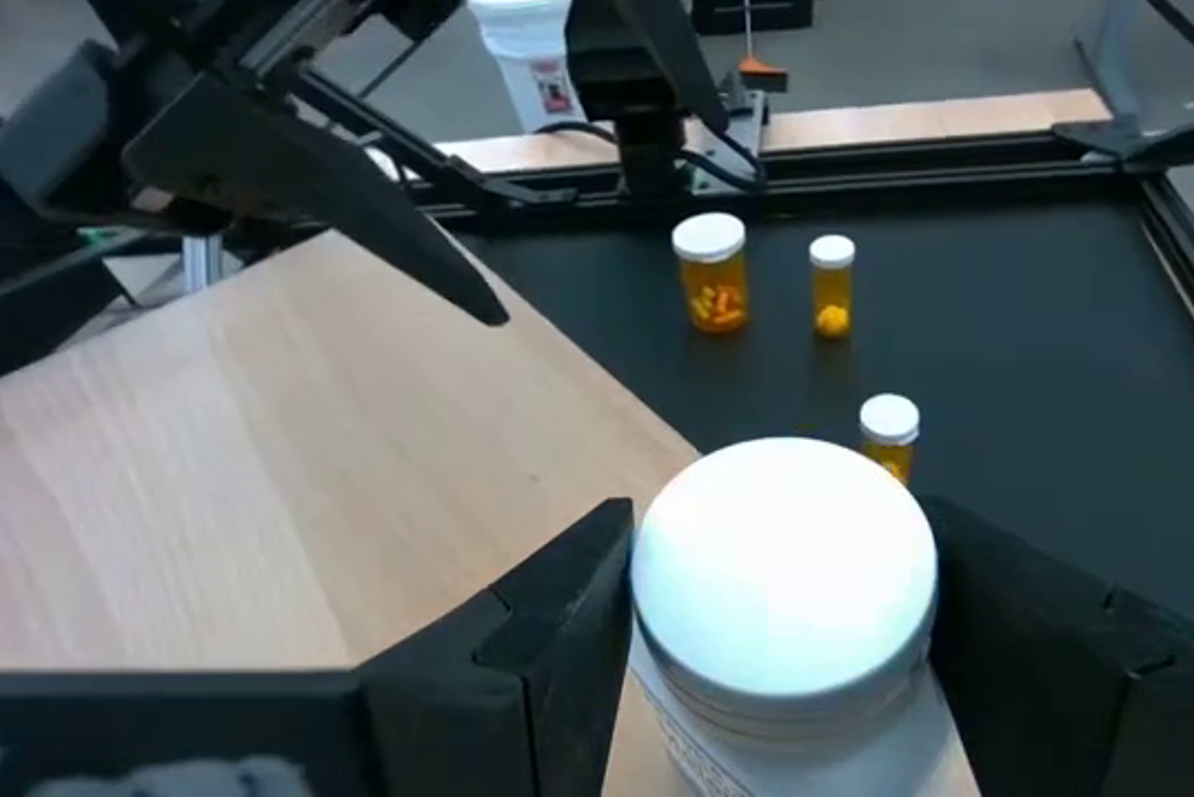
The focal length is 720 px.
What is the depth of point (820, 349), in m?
0.46
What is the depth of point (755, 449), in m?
0.10
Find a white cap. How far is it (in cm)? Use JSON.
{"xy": [709, 234], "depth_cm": 45.0}
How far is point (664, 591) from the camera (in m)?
0.09
